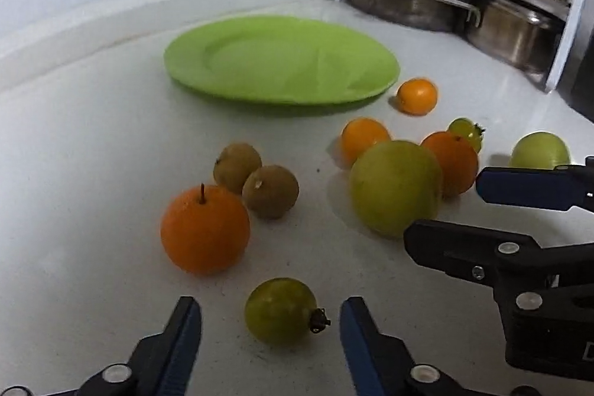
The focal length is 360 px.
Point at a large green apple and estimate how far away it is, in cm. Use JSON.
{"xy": [397, 178], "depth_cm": 16.6}
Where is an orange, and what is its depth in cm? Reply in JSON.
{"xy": [207, 226], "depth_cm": 15.1}
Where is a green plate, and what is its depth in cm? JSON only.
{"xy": [282, 61], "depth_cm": 33.1}
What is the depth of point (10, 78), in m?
0.305
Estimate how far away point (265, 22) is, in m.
0.384
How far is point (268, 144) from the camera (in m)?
0.246
